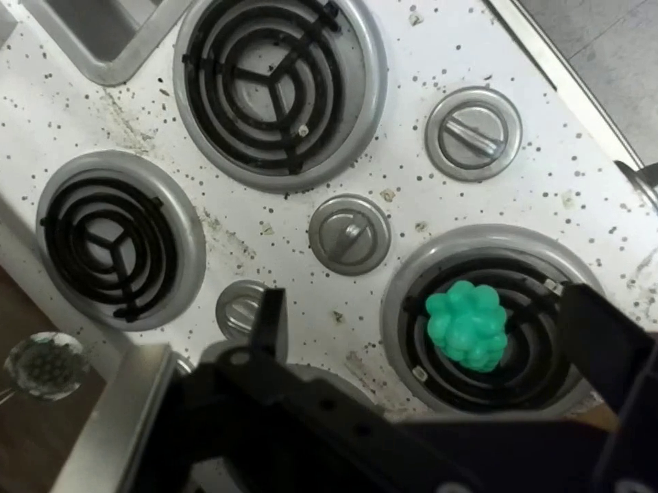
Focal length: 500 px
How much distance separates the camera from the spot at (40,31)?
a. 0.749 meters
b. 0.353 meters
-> b
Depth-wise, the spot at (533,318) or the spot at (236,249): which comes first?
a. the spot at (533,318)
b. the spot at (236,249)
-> a
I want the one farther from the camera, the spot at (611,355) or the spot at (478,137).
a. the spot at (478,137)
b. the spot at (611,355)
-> a
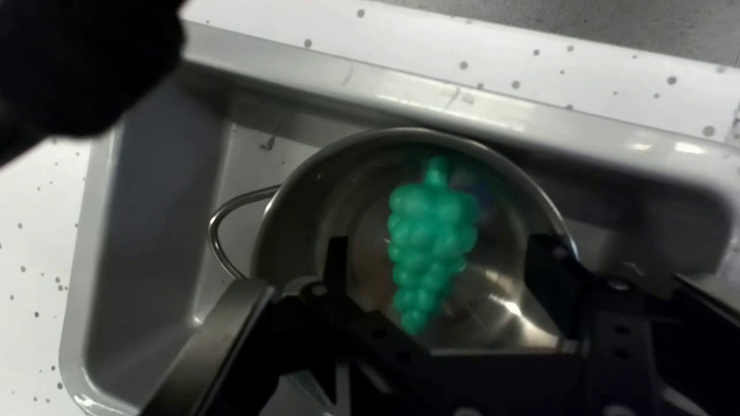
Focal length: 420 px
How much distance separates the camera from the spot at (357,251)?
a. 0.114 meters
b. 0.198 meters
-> b
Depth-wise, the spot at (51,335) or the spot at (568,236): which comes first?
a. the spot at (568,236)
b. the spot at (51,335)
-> a
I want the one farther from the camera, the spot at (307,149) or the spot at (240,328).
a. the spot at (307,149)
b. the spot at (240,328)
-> a
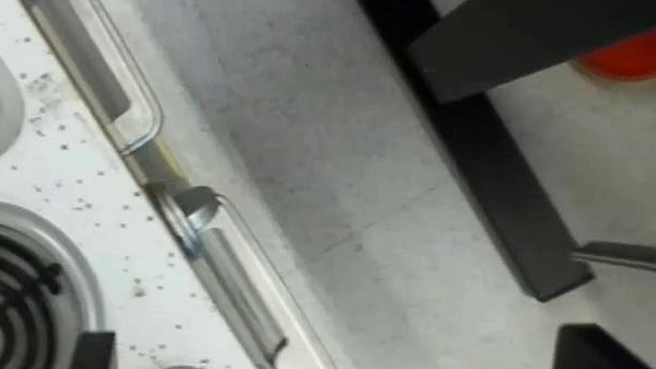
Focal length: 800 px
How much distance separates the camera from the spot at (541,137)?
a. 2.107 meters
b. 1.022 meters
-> b
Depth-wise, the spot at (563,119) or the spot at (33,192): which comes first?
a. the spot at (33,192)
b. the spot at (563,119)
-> a
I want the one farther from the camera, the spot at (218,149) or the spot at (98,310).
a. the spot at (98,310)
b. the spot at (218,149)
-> b
